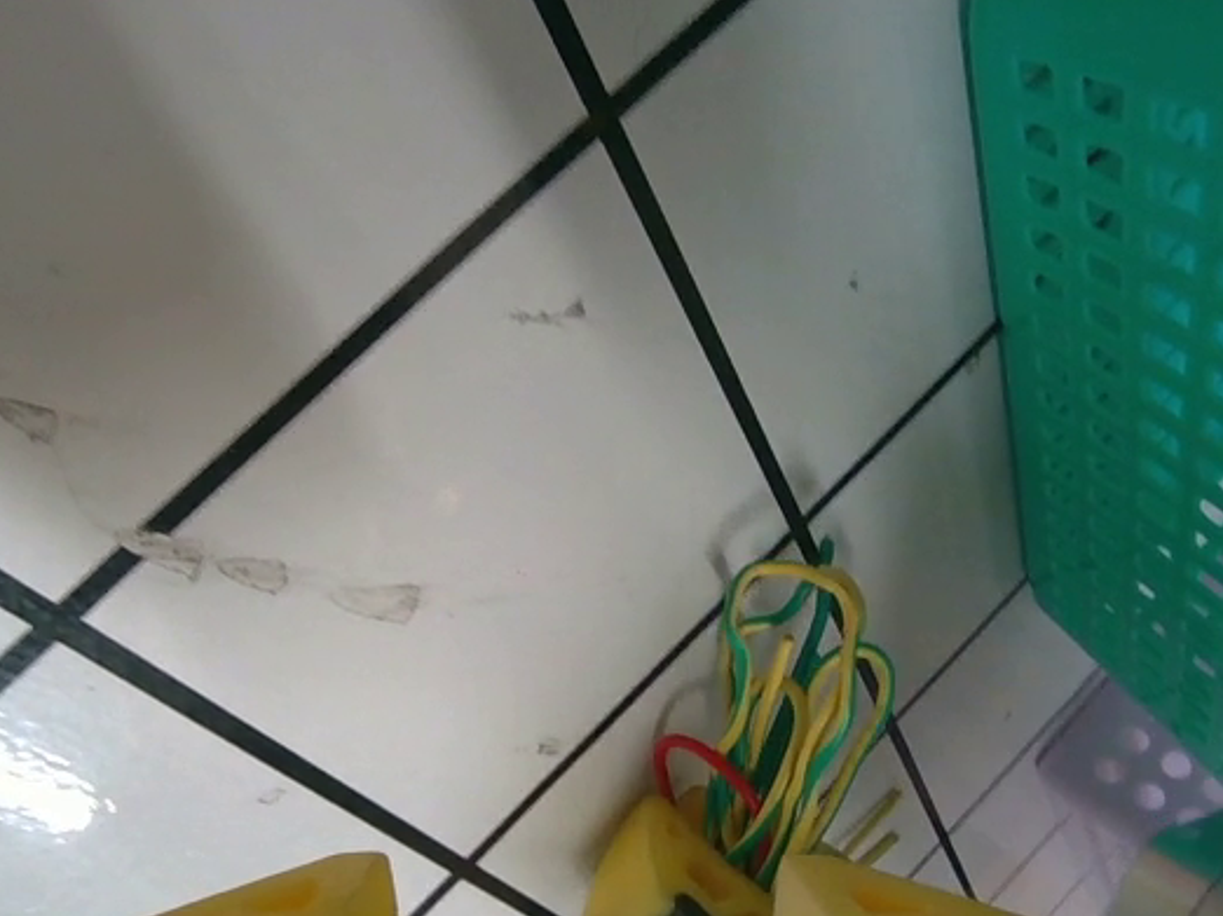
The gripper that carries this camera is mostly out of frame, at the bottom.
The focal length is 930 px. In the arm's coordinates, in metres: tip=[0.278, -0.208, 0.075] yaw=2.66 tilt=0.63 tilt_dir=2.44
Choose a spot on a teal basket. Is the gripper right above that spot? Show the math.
Teal basket: at (1151, 122)
Where the gripper would land: (327, 588)
Error right in the image ≈ 0.114 m
Error up in the image ≈ 0.060 m
Image right, in the arm's axes = (cos(yaw), sin(yaw)) = (cos(2.66), sin(2.66)) = (-0.886, 0.463)
Image up, in the arm's axes = (-sin(yaw), cos(yaw)) = (-0.463, -0.886)
Move = error right · image right + error up · image up = 0.114 · (-0.886, 0.463) + 0.060 · (-0.463, -0.886) = (-0.129, 0.000) m
Goal = tip + move = (0.278, -0.208) + (-0.129, 0.000) = (0.149, -0.208) m
Distance to move = √((-0.129)² + 0.000²) = 0.129 m
Lined up (within 0.02 m)? 0.129 ≥ 0.02, so no
